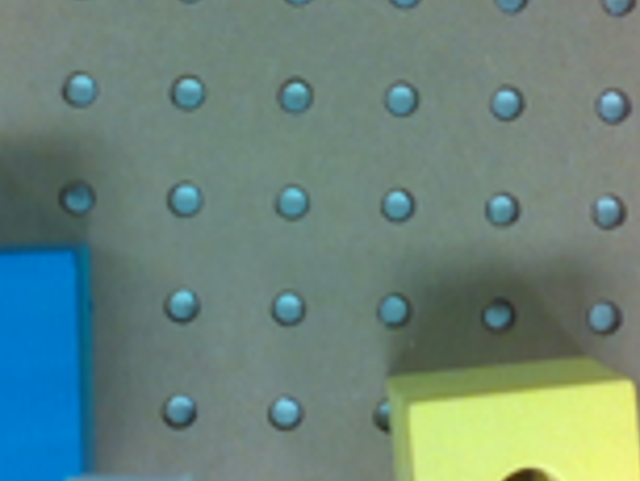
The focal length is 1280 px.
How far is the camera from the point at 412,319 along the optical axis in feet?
0.993

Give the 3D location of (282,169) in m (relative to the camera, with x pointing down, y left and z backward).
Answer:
(-0.016, 0.009, -0.297)

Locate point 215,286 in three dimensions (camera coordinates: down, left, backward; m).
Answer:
(0.011, 0.024, -0.298)

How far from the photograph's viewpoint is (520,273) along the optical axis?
30.4 cm

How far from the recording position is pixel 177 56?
0.292 m

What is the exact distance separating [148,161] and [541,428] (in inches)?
4.14

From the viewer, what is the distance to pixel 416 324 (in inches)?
11.91

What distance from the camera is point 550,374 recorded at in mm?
290

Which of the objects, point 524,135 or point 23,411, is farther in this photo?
point 524,135

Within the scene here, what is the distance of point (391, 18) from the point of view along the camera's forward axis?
0.971ft

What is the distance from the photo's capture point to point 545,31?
0.300 meters

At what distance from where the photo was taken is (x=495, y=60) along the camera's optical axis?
0.299m

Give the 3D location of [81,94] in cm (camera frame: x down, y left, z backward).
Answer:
(-3.4, 5.5, -29.3)

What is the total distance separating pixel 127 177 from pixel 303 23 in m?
0.054

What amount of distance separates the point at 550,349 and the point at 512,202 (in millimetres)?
35

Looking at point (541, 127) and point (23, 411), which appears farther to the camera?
point (541, 127)

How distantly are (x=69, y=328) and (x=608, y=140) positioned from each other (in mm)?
132

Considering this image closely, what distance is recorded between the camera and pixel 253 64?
29.4cm

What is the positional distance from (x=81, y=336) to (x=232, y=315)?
0.126 ft
